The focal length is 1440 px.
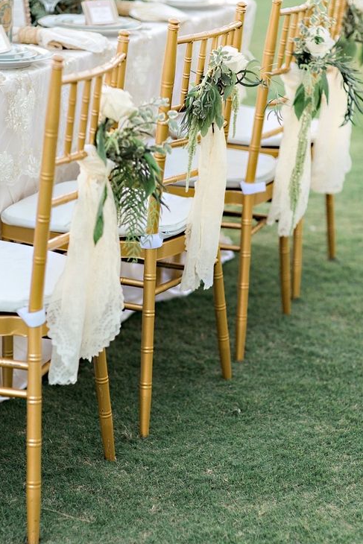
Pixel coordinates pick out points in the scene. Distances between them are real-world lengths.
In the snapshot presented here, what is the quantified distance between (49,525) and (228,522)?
0.39 meters

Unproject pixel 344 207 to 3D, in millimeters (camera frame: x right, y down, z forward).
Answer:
(787, -311, 6958)

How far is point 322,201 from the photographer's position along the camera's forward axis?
7.13m

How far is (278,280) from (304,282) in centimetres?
10

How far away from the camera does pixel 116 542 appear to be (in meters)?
3.05

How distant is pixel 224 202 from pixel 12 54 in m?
0.85

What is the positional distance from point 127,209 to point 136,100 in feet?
5.62

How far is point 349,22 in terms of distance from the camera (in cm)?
507

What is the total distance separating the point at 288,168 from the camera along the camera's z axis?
4.49m

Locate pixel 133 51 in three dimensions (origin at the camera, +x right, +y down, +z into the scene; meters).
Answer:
(-0.15, -0.68, 4.47)

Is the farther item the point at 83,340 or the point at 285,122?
the point at 285,122

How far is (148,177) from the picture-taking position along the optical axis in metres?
2.88

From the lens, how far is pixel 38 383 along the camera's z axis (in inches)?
113

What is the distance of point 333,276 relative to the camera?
5653 mm

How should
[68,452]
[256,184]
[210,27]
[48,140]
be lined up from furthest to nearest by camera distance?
[210,27] → [256,184] → [68,452] → [48,140]

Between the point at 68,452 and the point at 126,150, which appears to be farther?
the point at 68,452

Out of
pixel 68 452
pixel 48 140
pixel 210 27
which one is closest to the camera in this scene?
pixel 48 140

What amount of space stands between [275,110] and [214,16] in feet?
5.10

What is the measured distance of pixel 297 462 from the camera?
3.58 metres

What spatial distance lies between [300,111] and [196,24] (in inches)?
44.9

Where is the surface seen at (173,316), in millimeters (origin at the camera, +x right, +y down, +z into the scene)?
(-28, 153, 4978)

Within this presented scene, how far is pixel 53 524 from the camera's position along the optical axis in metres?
3.14

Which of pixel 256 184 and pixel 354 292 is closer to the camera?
pixel 256 184
